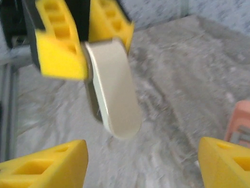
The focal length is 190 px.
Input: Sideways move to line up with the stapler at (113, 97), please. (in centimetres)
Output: Left 1.7 cm.
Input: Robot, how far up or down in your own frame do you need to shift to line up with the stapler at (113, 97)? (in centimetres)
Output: Up 1.1 cm.
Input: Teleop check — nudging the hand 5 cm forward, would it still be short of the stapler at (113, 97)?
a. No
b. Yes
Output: a
